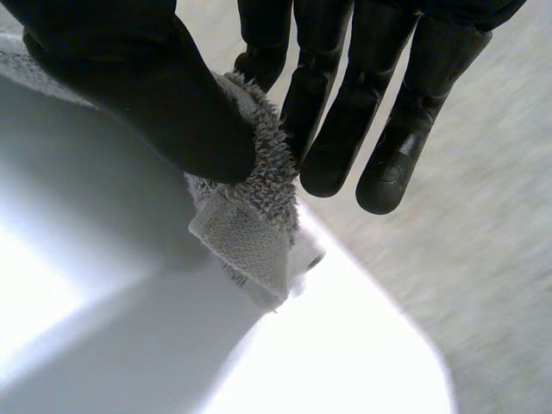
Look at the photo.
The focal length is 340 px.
- Guess how far the spot at pixel x=417, y=287 is from the lens. Measure in inches. Round it. Answer in a sentence.
- Measured from the camera, the spot at pixel x=417, y=287 is 23 in away.
- What's the camera depth reading for the spot at pixel x=536, y=277 in inches? Round it. Answer in a sentence.
- Along the camera's viewing axis, the spot at pixel x=536, y=277 is 20 in out.
- Check if the spot at pixel x=385, y=353 is closer to camera than the spot at pixel x=464, y=307.
- yep
- Any idea how far the spot at pixel x=460, y=173 is from the spot at pixel x=385, y=353 in inches? Round it. Answer in a sentence.
- The distance of the spot at pixel x=460, y=173 from the spot at pixel x=385, y=353 is about 12 in.
- Quick one: depth of the spot at pixel x=502, y=176 in inches? Round it. Answer in a sentence.
- The camera's distance to the spot at pixel x=502, y=176 comes out to 20 in.
- Measure the straight-line distance from the spot at pixel x=417, y=287 to the spot at pixel x=438, y=316. Measure in inches. Round it. Answer in a sentence.
- The estimated distance from the spot at pixel x=438, y=316 to the spot at pixel x=417, y=287 is 2 in.
